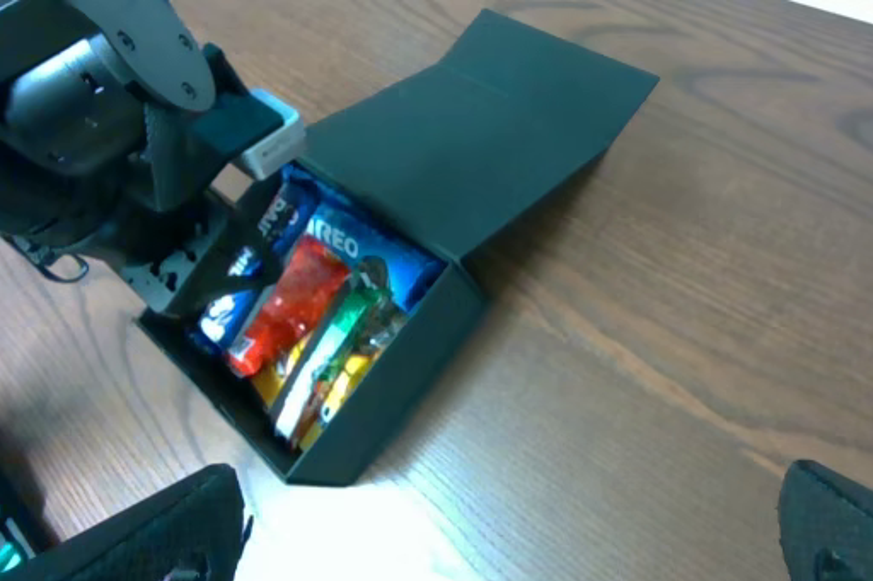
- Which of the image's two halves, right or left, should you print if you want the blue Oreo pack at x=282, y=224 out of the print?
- right
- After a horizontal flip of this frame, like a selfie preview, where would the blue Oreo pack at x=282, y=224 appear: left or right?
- right
